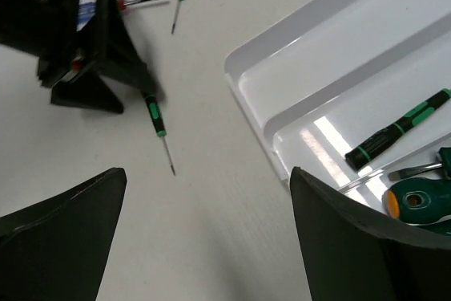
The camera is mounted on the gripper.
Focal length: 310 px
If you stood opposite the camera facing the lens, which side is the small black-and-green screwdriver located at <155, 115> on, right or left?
right

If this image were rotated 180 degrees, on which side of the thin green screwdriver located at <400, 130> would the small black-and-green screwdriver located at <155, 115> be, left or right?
right

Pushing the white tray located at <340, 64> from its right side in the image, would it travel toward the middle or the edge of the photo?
the middle

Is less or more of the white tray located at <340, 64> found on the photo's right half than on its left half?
more

